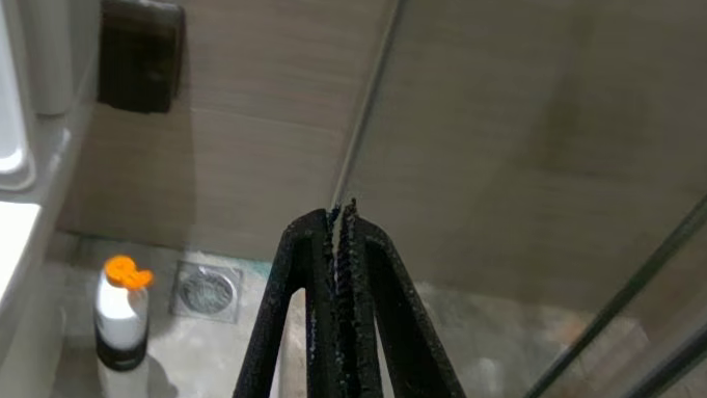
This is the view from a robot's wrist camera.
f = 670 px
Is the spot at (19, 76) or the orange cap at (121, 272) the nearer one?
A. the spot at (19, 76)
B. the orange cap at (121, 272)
A
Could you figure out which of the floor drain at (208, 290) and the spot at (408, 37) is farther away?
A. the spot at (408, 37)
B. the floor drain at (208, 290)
B
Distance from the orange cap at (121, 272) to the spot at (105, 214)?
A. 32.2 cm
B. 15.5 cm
A
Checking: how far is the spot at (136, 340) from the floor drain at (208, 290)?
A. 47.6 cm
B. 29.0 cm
B
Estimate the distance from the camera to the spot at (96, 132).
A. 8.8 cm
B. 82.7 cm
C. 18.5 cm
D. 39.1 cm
B
